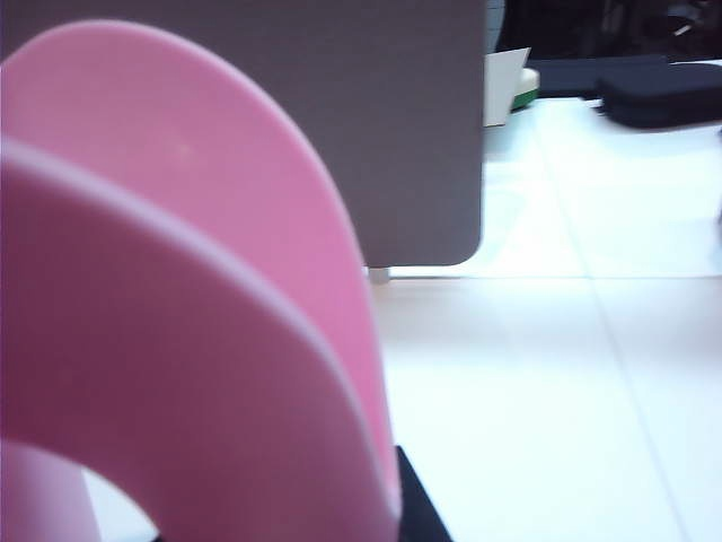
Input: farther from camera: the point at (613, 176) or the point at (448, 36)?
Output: the point at (613, 176)
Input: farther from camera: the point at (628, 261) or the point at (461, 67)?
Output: the point at (628, 261)
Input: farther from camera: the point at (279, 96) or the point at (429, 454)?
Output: the point at (279, 96)
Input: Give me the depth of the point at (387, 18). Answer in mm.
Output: ~364mm
